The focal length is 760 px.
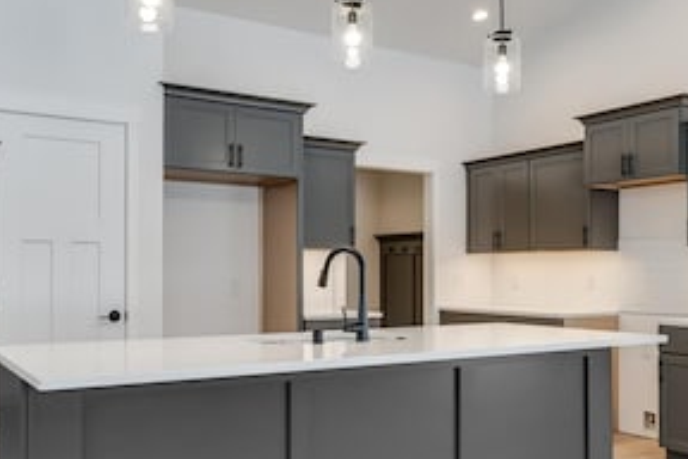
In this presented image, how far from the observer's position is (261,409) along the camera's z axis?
271 centimetres

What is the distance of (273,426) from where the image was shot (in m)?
2.73

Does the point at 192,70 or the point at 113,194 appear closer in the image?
the point at 113,194

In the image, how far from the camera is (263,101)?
526 centimetres

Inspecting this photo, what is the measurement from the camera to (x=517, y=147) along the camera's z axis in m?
6.81

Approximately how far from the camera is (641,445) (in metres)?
5.29

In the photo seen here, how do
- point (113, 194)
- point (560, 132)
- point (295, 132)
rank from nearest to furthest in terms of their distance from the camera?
1. point (113, 194)
2. point (295, 132)
3. point (560, 132)

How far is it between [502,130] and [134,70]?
3584 mm

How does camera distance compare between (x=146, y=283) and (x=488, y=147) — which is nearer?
(x=146, y=283)

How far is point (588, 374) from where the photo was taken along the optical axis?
3572 mm

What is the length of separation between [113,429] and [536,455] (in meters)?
1.92

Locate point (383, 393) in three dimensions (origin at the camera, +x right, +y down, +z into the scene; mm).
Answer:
(157, 650, 2977)

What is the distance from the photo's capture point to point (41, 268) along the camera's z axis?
4.33m

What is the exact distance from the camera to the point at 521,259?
6721 millimetres

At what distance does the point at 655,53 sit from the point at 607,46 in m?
0.44

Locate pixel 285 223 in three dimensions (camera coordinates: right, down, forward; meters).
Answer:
(-0.42, -0.04, 5.57)

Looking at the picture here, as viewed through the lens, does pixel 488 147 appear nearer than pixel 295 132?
No

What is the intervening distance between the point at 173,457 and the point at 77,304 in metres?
2.14

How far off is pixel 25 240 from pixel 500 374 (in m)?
2.73

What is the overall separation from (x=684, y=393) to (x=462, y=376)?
7.29 feet

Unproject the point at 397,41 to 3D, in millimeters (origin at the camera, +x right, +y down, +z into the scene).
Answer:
(453, -1557, 6451)

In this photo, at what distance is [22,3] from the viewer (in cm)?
432

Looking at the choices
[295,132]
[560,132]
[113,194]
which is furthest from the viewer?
[560,132]
